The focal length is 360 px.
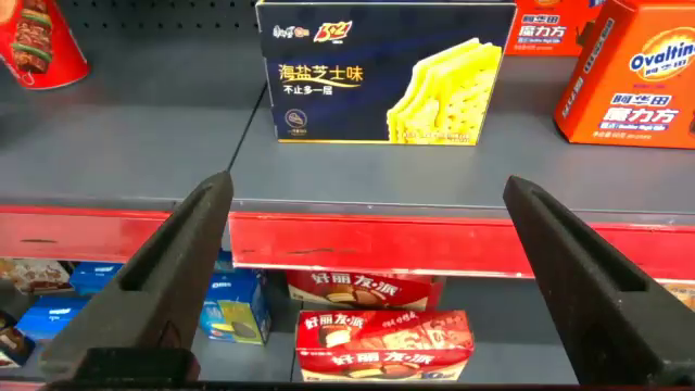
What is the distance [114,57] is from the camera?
0.43 m

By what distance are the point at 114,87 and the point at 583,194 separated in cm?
45.1

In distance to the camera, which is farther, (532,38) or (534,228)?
(532,38)

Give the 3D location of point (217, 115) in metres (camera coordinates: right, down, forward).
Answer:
(-0.123, -0.075, 0.336)

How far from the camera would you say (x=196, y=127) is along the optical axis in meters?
0.32

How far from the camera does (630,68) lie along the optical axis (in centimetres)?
24.9

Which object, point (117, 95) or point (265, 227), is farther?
point (117, 95)

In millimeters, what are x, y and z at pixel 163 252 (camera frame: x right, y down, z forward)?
(-44, 14, 84)

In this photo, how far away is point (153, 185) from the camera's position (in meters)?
0.27

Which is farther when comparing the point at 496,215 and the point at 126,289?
the point at 496,215

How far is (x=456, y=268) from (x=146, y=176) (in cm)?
24.4

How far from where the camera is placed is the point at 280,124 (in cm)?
28.9

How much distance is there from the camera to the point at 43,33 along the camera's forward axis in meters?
0.35

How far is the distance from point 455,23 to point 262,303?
0.48 m

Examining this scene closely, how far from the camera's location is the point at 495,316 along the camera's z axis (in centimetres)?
61.8

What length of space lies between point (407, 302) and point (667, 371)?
539mm

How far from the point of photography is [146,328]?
6.6 centimetres
